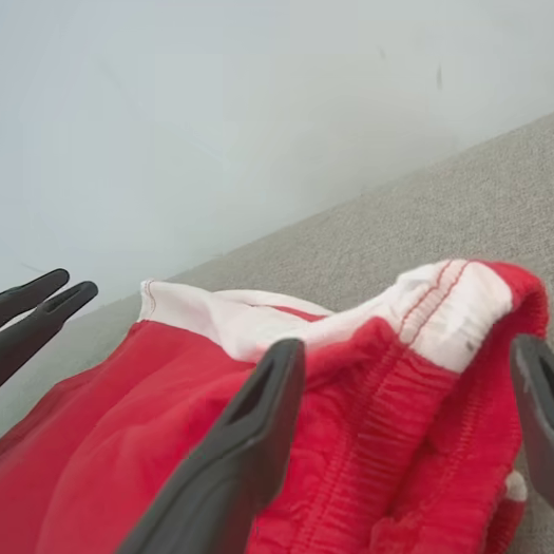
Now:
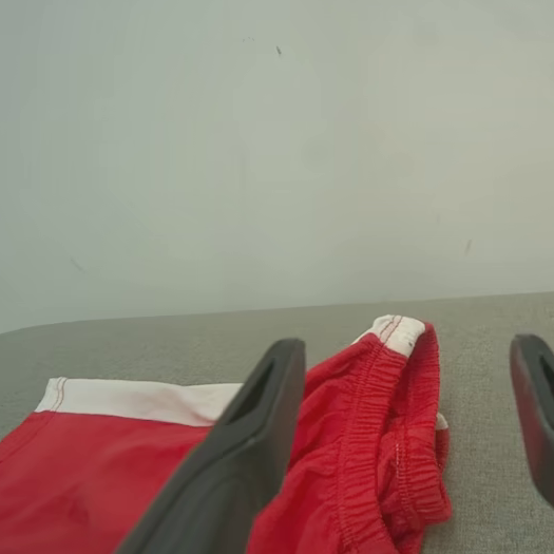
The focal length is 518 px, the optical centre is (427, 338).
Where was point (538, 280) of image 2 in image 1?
[545, 92]
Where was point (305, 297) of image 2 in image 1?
[267, 218]
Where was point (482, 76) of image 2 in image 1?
out of view
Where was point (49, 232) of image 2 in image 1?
out of view
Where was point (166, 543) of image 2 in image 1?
on the gripper
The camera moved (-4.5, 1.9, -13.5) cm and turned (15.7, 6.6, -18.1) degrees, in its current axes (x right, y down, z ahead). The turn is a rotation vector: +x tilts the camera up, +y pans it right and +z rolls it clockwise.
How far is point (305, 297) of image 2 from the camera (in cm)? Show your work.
Same point in image 1: (267, 218)
Lens distortion: small
With the camera's turn undone = (267, 218) rotated by (-15.7, -6.6, 18.1) degrees = (231, 305)
Disparity in x = 231 - 305 = -74 px
Pixels from centre = 231 - 427 = -196 px
Depth = (focal length * move right - pixels from centre * move ahead) / disparity = (518 * (-4.5) - (-196) * (-13.5)) / (-74) = (-2331 - 2646) / (-74) = -4977 / (-74) = 67.3 cm
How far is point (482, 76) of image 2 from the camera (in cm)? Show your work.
Same point in image 1: out of view, so can't triangulate
Estimated depth ~ 52.1 cm
